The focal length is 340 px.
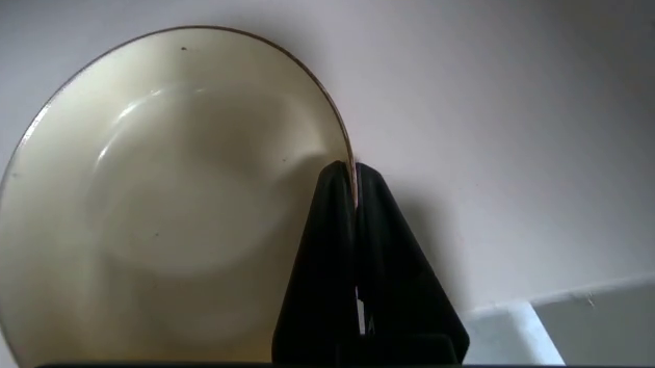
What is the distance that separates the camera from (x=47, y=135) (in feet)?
0.476

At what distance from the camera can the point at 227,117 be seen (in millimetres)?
158

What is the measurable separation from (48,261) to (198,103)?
0.092 m

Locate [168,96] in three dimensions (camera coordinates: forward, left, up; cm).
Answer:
(15.9, 7.5, 4.1)

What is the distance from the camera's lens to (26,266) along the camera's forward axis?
135mm

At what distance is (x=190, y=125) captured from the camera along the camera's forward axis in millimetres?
160

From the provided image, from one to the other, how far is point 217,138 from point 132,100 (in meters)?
0.044

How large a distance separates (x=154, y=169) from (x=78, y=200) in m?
0.035

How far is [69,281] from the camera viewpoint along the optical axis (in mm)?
142

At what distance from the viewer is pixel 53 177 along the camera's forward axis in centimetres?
14.8

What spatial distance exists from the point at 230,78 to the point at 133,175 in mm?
64

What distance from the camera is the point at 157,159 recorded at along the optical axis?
15.9 centimetres

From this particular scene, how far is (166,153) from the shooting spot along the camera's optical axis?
0.523ft

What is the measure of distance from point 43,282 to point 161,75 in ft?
0.327

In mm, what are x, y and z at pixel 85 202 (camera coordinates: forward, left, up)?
(153, 110, -8)

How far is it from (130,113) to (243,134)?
0.184ft

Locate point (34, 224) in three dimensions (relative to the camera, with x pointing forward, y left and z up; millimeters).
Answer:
(141, 123, -17)

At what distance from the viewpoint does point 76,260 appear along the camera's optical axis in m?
0.146
